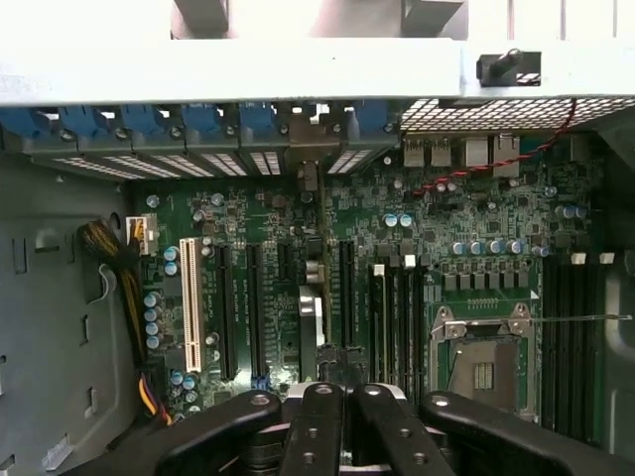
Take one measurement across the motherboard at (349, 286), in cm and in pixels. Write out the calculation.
Real size ≈ 31.2 cm
Opposite edges: (144, 286), (596, 288)
Size in the image = sqrt((596 - 144)^2 + (288 - 286)^2) = 452 px
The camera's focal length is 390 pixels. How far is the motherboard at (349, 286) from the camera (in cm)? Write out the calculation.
Distance from the camera = focal length * real size / size in the image = 390 * 31.2 / 452 = 26.9 cm
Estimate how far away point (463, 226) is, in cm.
26.9
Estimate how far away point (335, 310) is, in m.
0.265
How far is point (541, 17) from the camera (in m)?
0.284
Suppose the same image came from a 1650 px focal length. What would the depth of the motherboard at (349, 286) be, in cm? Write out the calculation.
Distance from the camera = focal length * real size / size in the image = 1650 * 31.2 / 452 = 113.9 cm
